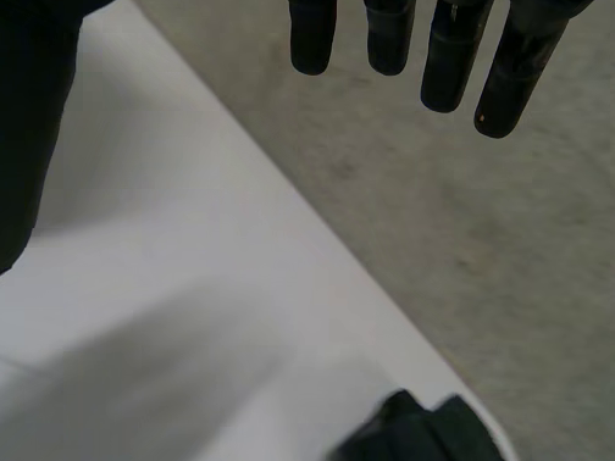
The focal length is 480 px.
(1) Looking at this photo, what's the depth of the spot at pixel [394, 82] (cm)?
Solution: 63 cm
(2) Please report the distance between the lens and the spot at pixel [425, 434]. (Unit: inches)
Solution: 13 in
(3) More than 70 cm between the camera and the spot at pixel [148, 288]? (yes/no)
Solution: no
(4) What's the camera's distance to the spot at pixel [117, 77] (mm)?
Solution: 528 mm
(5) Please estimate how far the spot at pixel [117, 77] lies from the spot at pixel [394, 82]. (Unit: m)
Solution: 0.34 m
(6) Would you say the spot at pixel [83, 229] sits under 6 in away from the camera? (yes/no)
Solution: no
